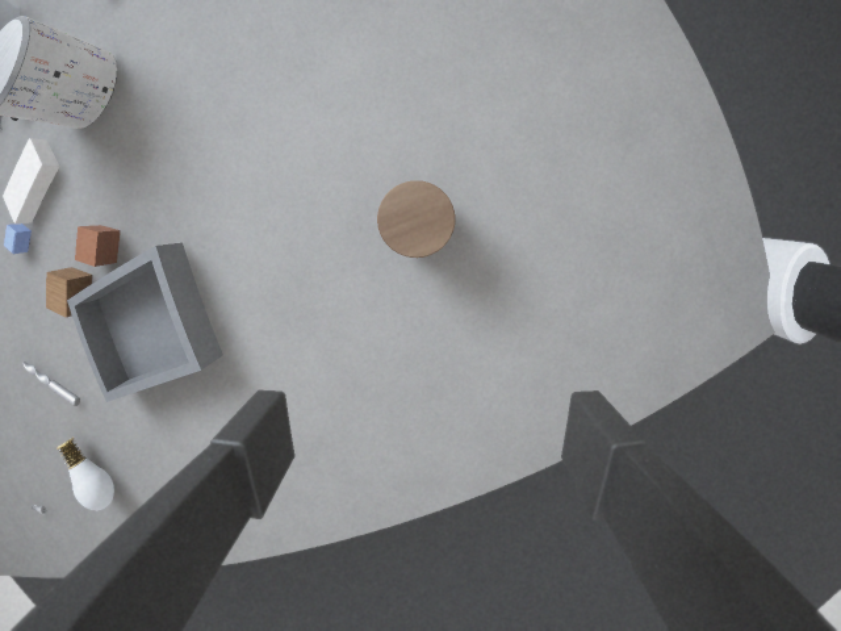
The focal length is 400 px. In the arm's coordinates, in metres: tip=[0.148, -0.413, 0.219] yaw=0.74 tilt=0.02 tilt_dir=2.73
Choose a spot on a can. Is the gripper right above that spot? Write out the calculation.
Can: pixel (62, 80)
Going straight down, the gripper lands at: (429, 320)
Offset right in the picture ≈ -0.264 m
Offset up in the picture ≈ 0.190 m
Picture right, in the arm's axes = (cos(yaw), sin(yaw)) = (cos(0.74), sin(0.74)) = (0.738, 0.674)
Picture up, in the arm's axes = (-sin(yaw), cos(yaw)) = (-0.674, 0.738)
Move = offset right × picture right + offset up × picture up = -0.264 × (0.738, 0.674) + 0.190 × (-0.674, 0.738) = (-0.323, -0.038) m
New position = tip + move = (0.148, -0.413) + (-0.323, -0.038) = (-0.175, -0.451) m
Length of the move = √((-0.323)² + (-0.038)²) = 0.325 m
Lined up (within 0.02 m)? 0.325 ≥ 0.02, so no
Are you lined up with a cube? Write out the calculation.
Cube: pixel (97, 245)
Going straight down, the gripper lands at: (429, 320)
Offset right in the picture ≈ -0.253 m
Offset up in the picture ≈ 0.063 m
Picture right, in the arm's axes = (cos(yaw), sin(yaw)) = (cos(0.74), sin(0.74)) = (0.738, 0.674)
Picture up, in the arm's axes = (-sin(yaw), cos(yaw)) = (-0.674, 0.738)
Move = offset right × picture right + offset up × picture up = -0.253 × (0.738, 0.674) + 0.063 × (-0.674, 0.738) = (-0.229, -0.124) m
New position = tip + move = (0.148, -0.413) + (-0.229, -0.124) = (-0.081, -0.537) m
Length of the move = √((-0.229)² + (-0.124)²) = 0.260 m
Lined up (within 0.02 m)? 0.260 ≥ 0.02, so no
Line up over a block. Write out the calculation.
Block: pixel (30, 180)
Going straight down, the gripper lands at: (429, 320)
Offset right in the picture ≈ -0.358 m
Offset up in the picture ≈ 0.131 m
Picture right, in the arm's axes = (cos(yaw), sin(yaw)) = (cos(0.74), sin(0.74)) = (0.738, 0.674)
Picture up, in the arm's axes = (-sin(yaw), cos(yaw)) = (-0.674, 0.738)
Move = offset right × picture right + offset up × picture up = -0.358 × (0.738, 0.674) + 0.131 × (-0.674, 0.738) = (-0.352, -0.145) m
New position = tip + move = (0.148, -0.413) + (-0.352, -0.145) = (-0.204, -0.558) m
Length of the move = √((-0.352)² + (-0.145)²) = 0.381 m
Lined up to begin with (within 0.02 m)? 0.381 ≥ 0.02, so no
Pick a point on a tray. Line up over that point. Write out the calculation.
Tray: pixel (143, 325)
Going straight down, the gripper lands at: (429, 320)
Offset right in the picture ≈ -0.230 m
Offset up in the picture ≈ -0.005 m
Picture right, in the arm's axes = (cos(yaw), sin(yaw)) = (cos(0.74), sin(0.74)) = (0.738, 0.674)
Picture up, in the arm's axes = (-sin(yaw), cos(yaw)) = (-0.674, 0.738)
Move = offset right × picture right + offset up × picture up = -0.230 × (0.738, 0.674) + (-0.005) × (-0.674, 0.738) = (-0.166, -0.159) m
New position = tip + move = (0.148, -0.413) + (-0.166, -0.159) = (-0.018, -0.572) m
Length of the move = √((-0.166)² + (-0.159)²) = 0.230 m
Lined up to begin with (within 0.02 m)? 0.230 ≥ 0.02, so no
